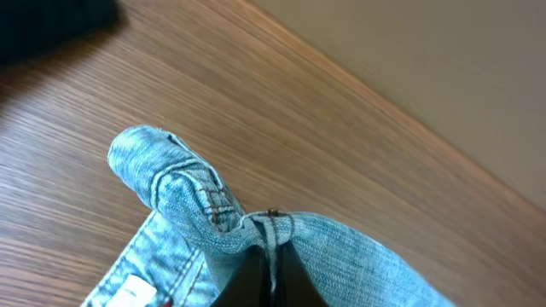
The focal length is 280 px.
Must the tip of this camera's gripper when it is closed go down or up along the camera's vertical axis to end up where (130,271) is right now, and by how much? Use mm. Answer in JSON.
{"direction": "down", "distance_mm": 37}

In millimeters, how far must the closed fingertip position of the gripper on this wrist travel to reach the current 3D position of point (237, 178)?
121

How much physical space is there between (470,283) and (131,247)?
12.98 inches

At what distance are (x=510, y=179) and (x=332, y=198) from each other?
10.48 inches

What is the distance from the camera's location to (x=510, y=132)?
0.273 metres

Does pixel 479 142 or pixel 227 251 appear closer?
pixel 227 251

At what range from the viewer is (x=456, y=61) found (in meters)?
0.224

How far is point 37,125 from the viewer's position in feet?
0.550

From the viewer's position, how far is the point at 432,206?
293mm

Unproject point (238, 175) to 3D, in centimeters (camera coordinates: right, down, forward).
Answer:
(-2.7, 1.6, 21.3)

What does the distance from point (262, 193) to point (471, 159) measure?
0.908 feet

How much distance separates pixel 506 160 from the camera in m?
0.315

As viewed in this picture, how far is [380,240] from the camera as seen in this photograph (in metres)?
0.255

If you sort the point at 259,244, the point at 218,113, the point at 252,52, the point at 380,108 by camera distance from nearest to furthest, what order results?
1. the point at 259,244
2. the point at 218,113
3. the point at 252,52
4. the point at 380,108

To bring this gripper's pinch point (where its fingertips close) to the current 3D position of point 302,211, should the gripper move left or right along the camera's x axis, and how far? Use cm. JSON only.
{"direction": "right", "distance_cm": 2.5}

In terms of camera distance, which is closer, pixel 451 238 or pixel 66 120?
pixel 66 120

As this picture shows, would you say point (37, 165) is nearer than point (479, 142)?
Yes

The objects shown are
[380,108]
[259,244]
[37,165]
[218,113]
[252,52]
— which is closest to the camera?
[259,244]

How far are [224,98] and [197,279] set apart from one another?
0.133m

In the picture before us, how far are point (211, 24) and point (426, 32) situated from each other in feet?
0.568

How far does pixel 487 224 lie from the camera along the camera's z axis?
12.79 inches

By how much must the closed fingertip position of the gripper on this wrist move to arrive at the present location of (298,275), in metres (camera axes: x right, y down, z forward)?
(0.007, -0.004, -0.028)

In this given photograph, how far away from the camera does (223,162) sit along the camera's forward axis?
211 mm

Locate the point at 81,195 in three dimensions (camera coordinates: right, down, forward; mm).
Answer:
(-118, 25, 168)

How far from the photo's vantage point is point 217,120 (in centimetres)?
21.6

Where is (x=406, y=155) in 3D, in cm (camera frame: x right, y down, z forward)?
(14.2, 0.1, 29.4)

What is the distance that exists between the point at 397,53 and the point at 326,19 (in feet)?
0.223
